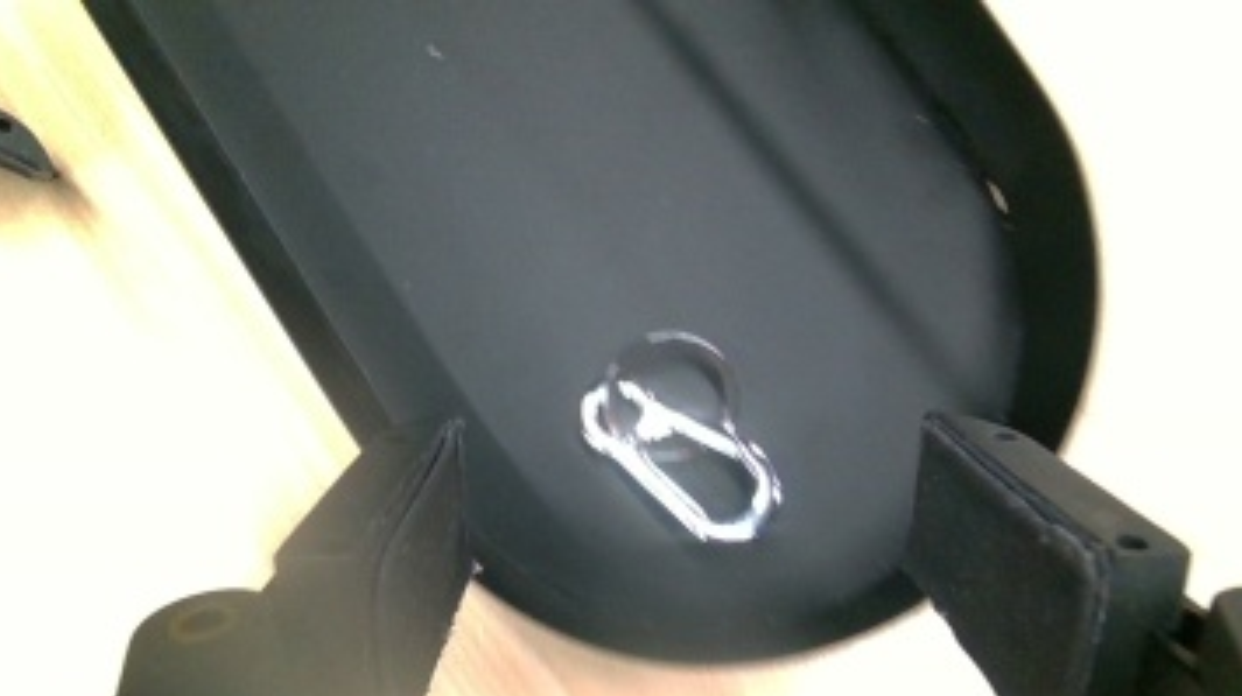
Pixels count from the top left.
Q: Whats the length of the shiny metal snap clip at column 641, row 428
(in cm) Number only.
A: 4.9
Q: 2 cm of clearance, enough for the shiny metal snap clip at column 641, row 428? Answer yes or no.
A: no
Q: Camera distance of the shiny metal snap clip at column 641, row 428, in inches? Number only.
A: 7.0
